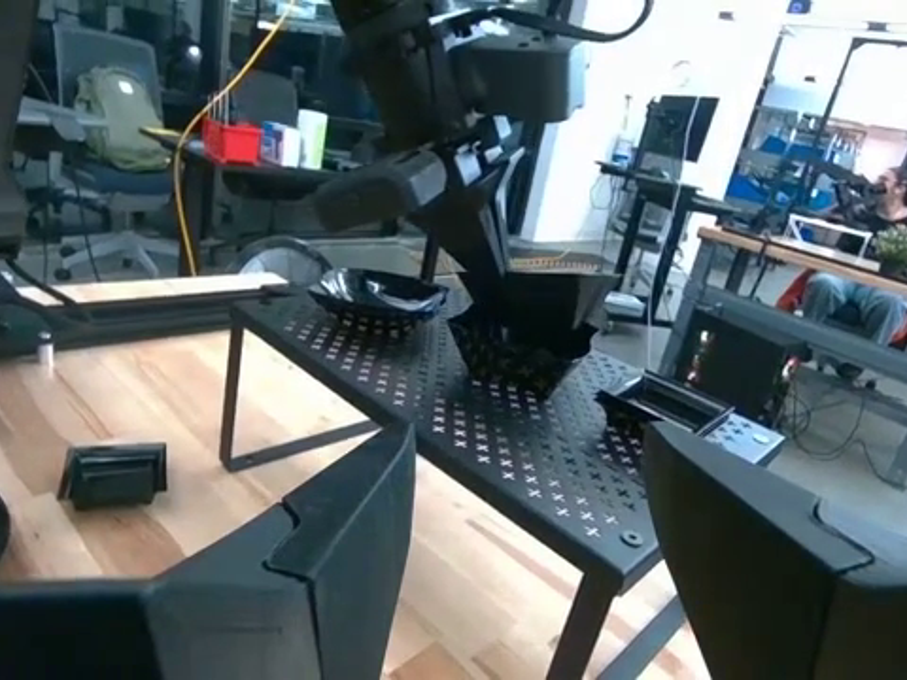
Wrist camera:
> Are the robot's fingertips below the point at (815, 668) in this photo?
No.
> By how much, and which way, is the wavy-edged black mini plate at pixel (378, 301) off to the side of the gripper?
About 3.2 in to the left, I think.
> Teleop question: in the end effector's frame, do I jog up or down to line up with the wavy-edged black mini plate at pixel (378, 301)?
It's down in the gripper's frame.
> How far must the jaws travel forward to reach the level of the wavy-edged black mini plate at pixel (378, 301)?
12.5 in in the pointing direction.
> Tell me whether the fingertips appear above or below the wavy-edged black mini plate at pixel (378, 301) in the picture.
The fingertips appear below the wavy-edged black mini plate at pixel (378, 301) in the picture.
